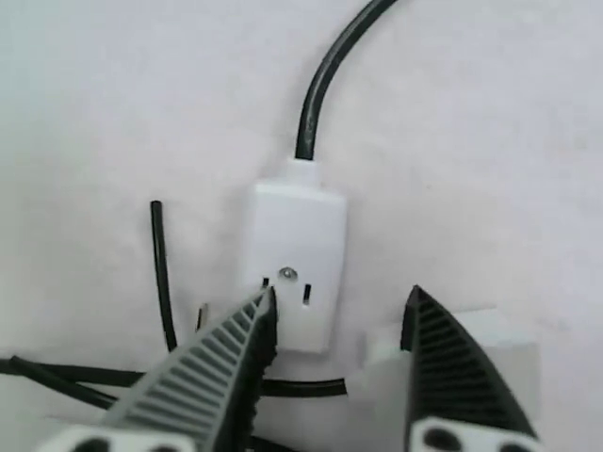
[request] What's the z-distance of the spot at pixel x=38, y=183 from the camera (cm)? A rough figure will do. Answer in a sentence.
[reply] The depth of the spot at pixel x=38, y=183 is 14 cm.
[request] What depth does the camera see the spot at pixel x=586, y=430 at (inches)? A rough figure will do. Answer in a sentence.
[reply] From where the picture was taken, the spot at pixel x=586, y=430 is about 6 in away.
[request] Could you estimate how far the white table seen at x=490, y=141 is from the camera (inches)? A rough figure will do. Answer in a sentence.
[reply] From where the picture was taken, the white table seen at x=490, y=141 is about 5 in away.
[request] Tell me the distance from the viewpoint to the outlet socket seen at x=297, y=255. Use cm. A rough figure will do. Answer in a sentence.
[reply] The outlet socket seen at x=297, y=255 sits 13 cm from the camera.
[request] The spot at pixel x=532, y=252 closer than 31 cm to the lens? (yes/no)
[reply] yes
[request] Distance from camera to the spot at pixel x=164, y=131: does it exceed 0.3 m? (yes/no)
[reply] no
